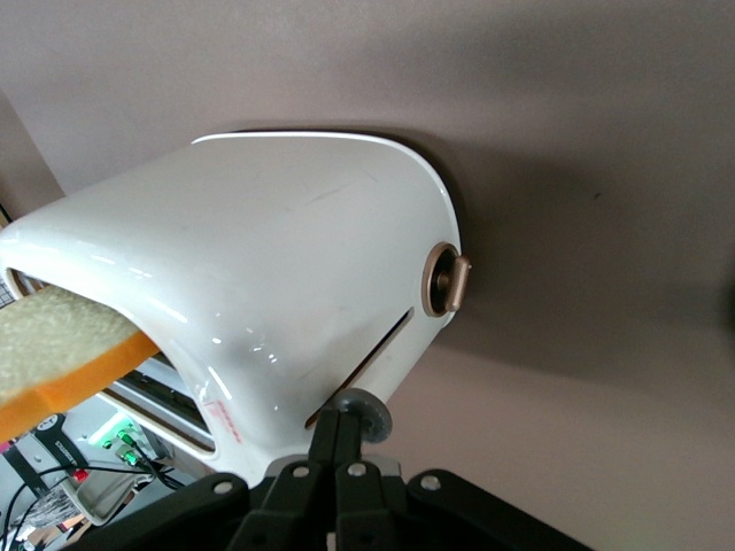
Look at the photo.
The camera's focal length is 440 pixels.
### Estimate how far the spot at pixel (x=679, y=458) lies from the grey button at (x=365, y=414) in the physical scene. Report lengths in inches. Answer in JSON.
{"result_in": 9}

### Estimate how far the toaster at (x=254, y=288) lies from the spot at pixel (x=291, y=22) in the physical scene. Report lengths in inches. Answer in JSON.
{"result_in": 7}

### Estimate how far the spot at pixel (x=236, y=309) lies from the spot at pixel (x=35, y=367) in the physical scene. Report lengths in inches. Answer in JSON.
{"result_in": 4}

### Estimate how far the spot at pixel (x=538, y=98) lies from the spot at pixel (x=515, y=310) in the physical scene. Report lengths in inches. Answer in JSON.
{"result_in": 5}

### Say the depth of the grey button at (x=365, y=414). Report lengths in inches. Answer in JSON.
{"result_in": 6}

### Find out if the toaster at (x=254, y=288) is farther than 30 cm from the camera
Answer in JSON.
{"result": false}

